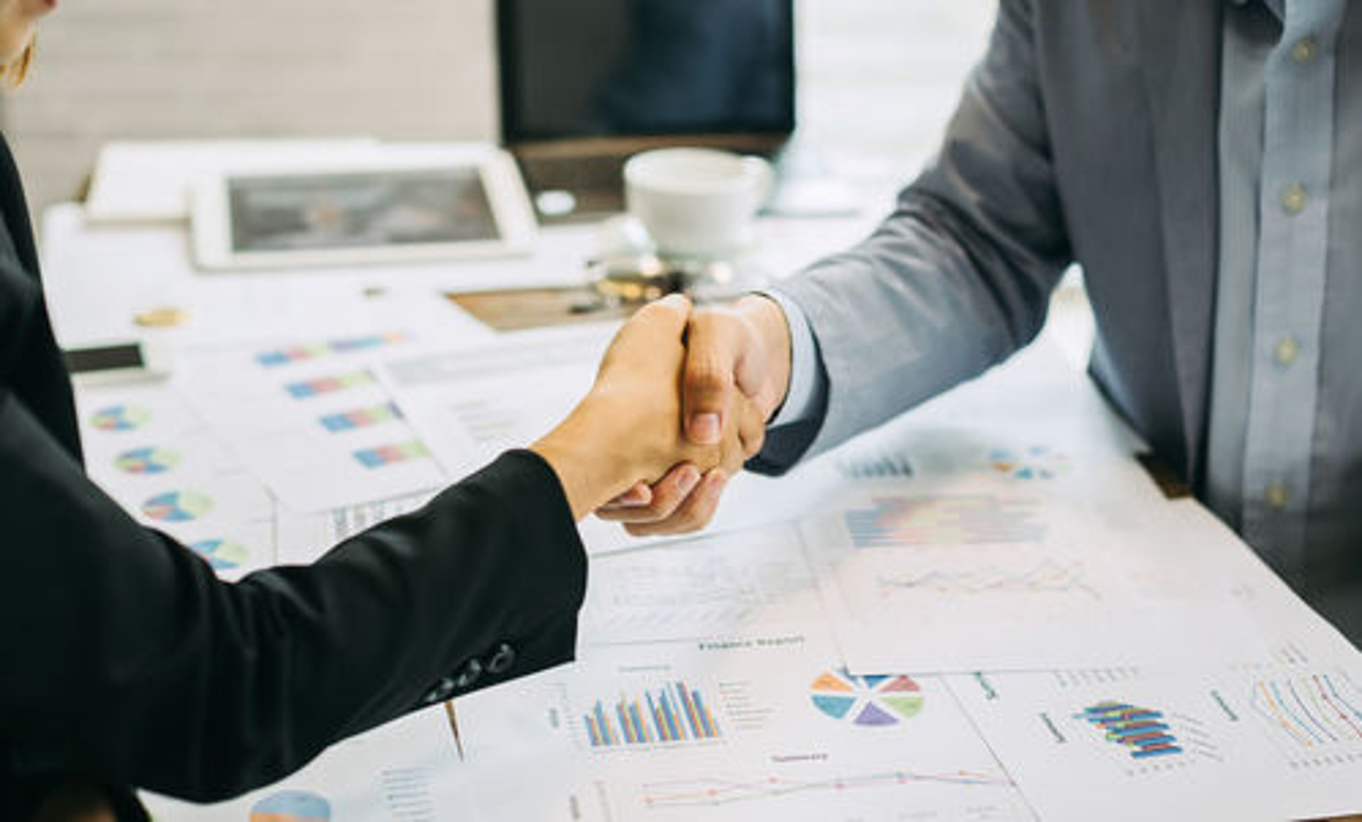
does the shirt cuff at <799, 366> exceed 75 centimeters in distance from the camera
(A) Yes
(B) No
A
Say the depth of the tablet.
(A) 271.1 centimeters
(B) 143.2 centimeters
B
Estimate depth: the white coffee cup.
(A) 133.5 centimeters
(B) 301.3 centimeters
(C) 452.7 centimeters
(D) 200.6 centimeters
A
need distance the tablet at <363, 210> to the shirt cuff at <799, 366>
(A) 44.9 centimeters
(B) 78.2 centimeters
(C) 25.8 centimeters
A
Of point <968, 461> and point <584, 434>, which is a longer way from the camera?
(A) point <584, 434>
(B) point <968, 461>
B
